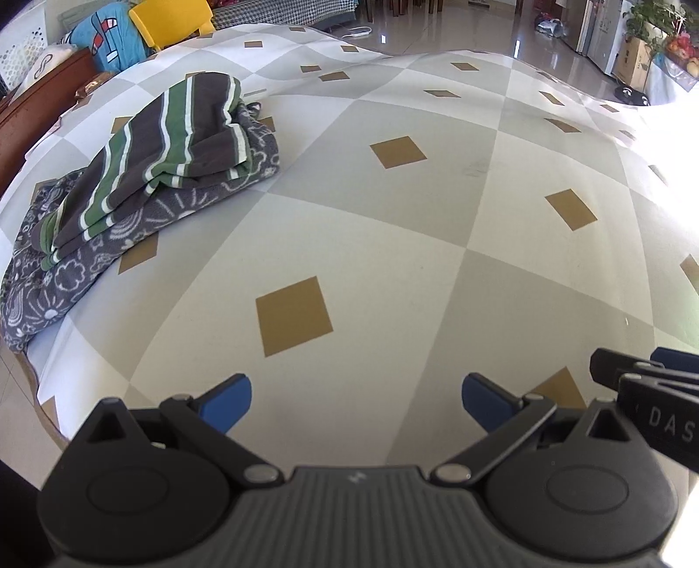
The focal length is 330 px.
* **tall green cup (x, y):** Can't see any tall green cup.
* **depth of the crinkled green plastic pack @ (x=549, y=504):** No crinkled green plastic pack visible.
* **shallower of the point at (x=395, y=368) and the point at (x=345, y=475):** The point at (x=345, y=475).
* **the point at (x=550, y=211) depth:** 24.2 centimetres.
